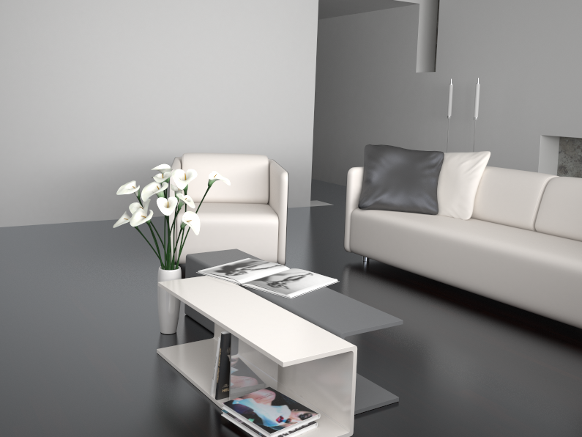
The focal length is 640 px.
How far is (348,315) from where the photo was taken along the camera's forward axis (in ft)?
8.15

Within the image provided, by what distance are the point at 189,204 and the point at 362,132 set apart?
18.8 feet

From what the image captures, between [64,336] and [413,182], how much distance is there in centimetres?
251

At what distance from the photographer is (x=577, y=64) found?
5681 mm

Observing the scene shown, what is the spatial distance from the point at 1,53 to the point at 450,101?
14.2 ft

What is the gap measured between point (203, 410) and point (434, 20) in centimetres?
616

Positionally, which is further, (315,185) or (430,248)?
(315,185)

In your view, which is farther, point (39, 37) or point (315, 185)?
point (315, 185)

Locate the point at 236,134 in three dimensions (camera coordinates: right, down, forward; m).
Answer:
(-0.53, -0.82, 6.26)

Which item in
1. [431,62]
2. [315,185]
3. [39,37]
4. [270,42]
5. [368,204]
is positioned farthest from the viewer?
[315,185]

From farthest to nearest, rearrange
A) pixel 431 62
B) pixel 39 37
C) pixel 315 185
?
pixel 315 185 > pixel 431 62 > pixel 39 37

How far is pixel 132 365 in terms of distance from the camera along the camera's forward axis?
8.94 feet

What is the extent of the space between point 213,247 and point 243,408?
1885mm

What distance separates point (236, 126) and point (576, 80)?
3125mm

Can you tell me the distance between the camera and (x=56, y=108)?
531 cm

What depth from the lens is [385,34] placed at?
7.76 metres

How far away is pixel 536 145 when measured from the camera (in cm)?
611

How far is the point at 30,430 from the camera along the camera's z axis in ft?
7.15

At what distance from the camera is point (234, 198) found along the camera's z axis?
4625mm

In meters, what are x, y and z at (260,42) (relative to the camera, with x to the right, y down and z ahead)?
(-0.30, -1.73, 6.23)

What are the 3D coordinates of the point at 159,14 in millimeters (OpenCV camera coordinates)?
(-1180, -1832, 5632)

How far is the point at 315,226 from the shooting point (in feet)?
19.0

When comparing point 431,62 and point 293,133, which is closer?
point 293,133
